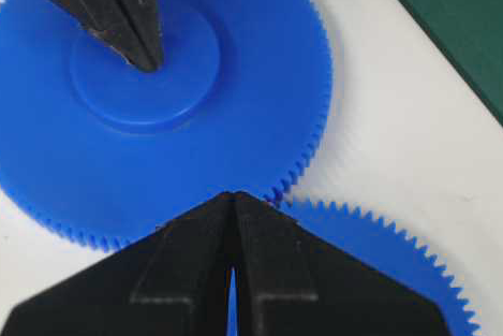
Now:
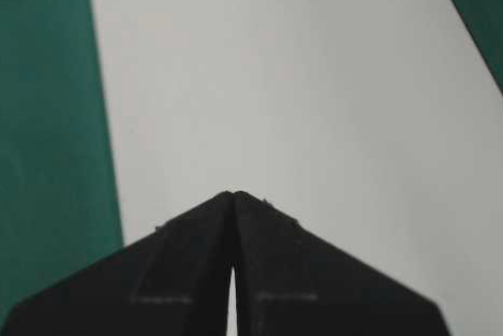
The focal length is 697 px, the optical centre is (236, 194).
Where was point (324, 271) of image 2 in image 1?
on the gripper
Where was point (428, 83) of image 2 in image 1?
out of view
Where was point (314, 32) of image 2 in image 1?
out of view
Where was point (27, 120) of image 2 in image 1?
out of view
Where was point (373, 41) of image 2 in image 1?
out of view
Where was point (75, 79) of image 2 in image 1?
out of view
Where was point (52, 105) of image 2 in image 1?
out of view
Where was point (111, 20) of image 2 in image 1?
out of view
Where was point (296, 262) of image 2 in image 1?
on the gripper
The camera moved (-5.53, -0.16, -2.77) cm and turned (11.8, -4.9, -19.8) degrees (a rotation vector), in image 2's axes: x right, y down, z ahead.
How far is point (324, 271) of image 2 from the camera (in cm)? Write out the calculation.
Same point in image 1: it moves with the camera, so can't triangulate
Estimated depth: about 9.7 cm
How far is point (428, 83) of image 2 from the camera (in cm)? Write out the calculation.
Same point in image 1: out of view, so can't triangulate
Estimated depth: about 38.8 cm
